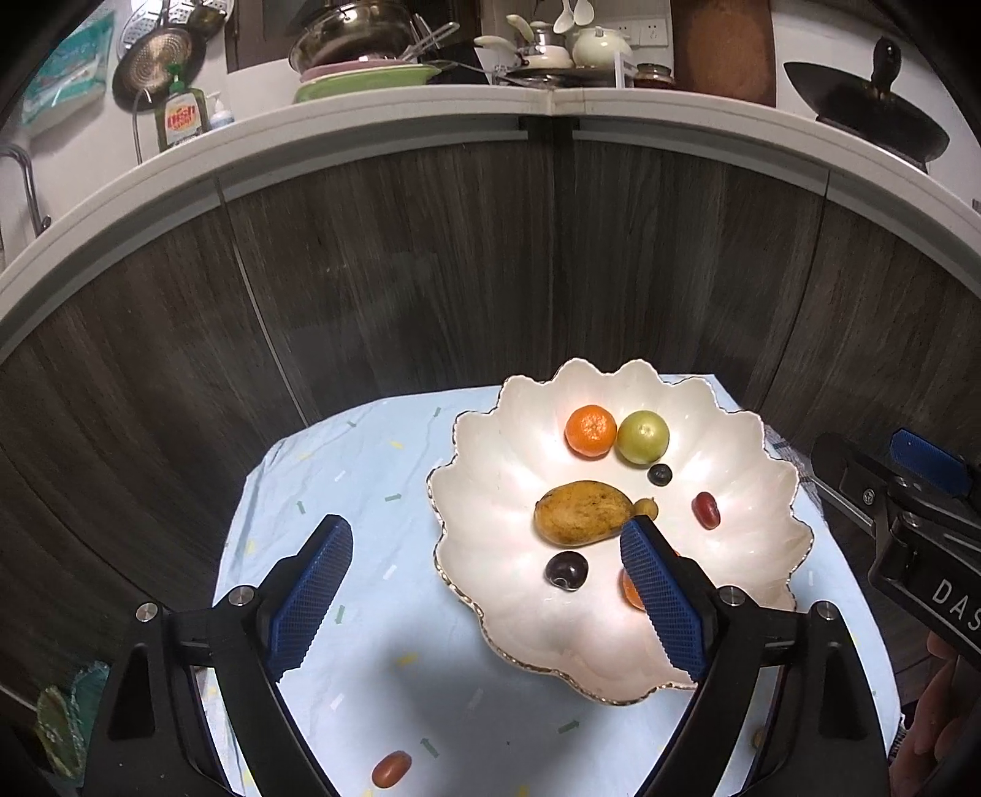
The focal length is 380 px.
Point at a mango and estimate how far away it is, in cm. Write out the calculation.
Pixel: (580, 510)
Opposite edges: (573, 481), (591, 543)
Apparent size = √((591 - 573)² + (543 - 481)²) = 65 px
Physical size ≈ 4.8 cm
Depth = focal length · physical size / apparent size = 380 · 4.8 / 65 = 28.1 cm
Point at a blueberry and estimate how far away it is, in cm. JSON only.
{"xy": [659, 475], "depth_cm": 30.3}
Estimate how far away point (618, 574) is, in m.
0.252
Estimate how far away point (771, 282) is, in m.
0.314
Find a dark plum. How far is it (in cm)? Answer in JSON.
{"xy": [567, 569], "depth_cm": 23.8}
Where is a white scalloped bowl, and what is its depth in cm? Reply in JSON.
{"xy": [767, 588], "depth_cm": 18.6}
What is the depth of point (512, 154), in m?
0.424
